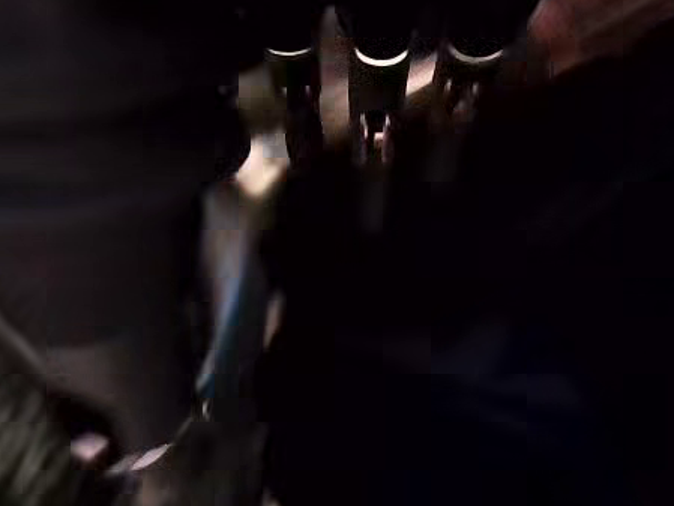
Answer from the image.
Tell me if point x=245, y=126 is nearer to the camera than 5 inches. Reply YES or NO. YES
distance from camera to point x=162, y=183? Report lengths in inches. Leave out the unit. 3.0
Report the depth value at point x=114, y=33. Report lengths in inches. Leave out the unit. 2.3
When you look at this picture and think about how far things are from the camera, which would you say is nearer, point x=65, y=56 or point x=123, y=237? point x=65, y=56
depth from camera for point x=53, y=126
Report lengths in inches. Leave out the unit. 2.6
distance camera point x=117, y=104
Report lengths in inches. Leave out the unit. 2.6
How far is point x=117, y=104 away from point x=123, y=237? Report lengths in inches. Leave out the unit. 1.8
